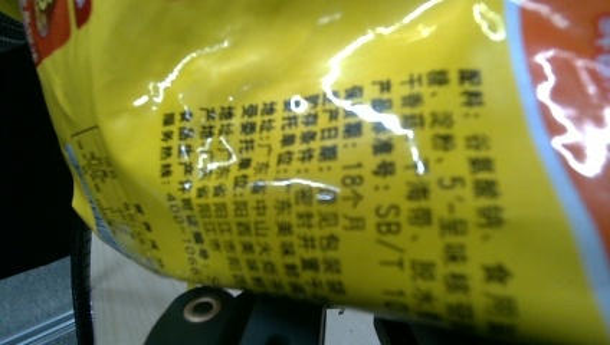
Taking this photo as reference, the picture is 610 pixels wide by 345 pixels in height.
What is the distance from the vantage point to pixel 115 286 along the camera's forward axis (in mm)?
230

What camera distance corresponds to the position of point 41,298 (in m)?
1.050

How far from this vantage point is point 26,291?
1083mm

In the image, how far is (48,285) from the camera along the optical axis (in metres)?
1.095

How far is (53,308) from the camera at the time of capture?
1012mm

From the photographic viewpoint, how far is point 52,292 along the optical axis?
1.069 metres

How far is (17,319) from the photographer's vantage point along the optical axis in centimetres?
98.8

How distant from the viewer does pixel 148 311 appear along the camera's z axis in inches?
8.27
